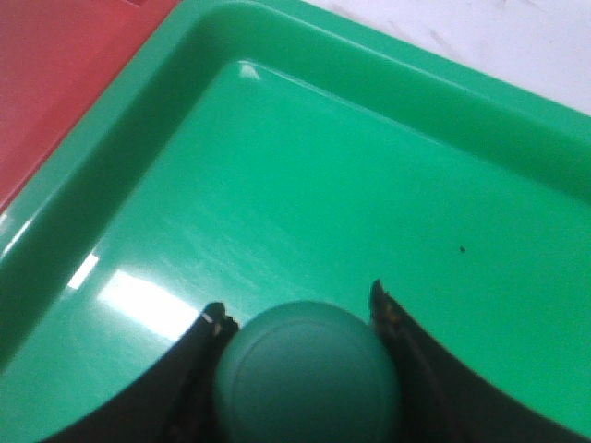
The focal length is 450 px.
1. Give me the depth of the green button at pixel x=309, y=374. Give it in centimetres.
9.0 cm
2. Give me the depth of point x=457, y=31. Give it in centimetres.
25.7 cm
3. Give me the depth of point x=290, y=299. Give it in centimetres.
19.7 cm
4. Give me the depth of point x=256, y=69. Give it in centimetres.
24.1 cm
